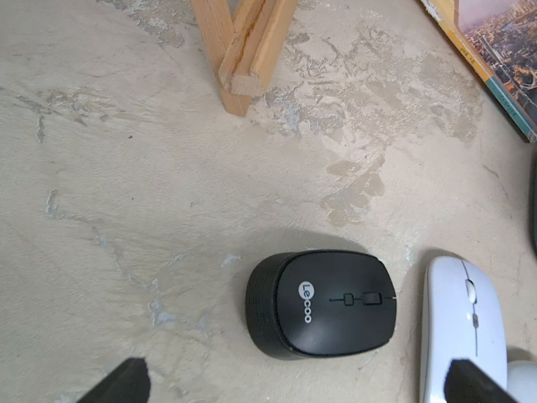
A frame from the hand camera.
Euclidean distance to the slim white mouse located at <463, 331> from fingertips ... 14.8 centimeters
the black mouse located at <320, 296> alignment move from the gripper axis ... Right by 1.1 centimeters and down by 3.9 centimeters
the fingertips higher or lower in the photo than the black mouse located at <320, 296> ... Lower
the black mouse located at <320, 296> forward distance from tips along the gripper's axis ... 7.1 centimeters
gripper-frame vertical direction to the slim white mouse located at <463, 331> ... Down
